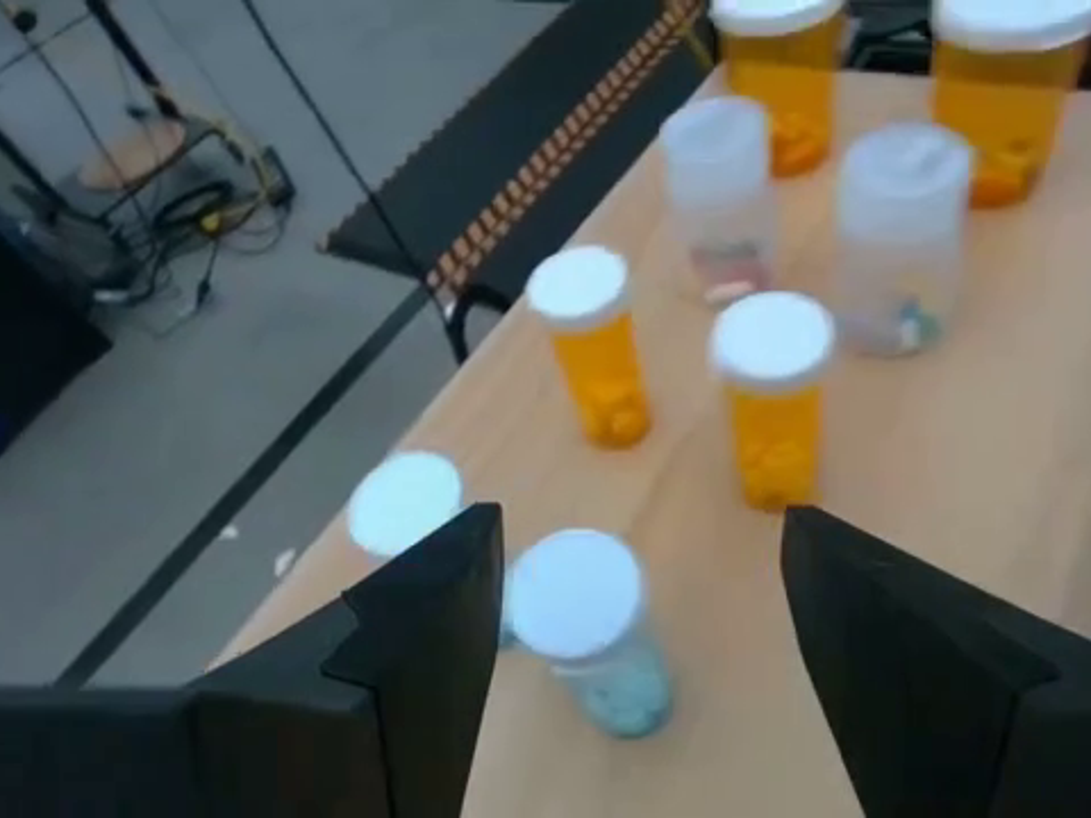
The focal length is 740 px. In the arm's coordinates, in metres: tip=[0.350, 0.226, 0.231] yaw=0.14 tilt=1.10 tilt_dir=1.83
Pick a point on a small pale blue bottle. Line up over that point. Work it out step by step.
Small pale blue bottle: at (585, 632)
Spot straight below the gripper: (700, 737)
Error right in the picture ≈ -0.015 m
Error up in the picture ≈ 0.001 m
Picture right, in the arm's axes = (cos(yaw), sin(yaw)) = (cos(0.14), sin(0.14)) = (0.990, 0.140)
Picture up, in the arm's axes = (-sin(yaw), cos(yaw)) = (-0.140, 0.990)
Move = error right · picture right + error up · picture up = -0.015 · (0.990, 0.140) + 0.001 · (-0.140, 0.990) = (-0.015, -0.001) m
New position = tip + move = (0.350, 0.226) + (-0.015, -0.001) = (0.335, 0.225) m
Distance to move = √((-0.015)² + (-0.001)²) = 0.015 m
Lined up already (within 0.02 m)? 0.015 < 0.02, so yes
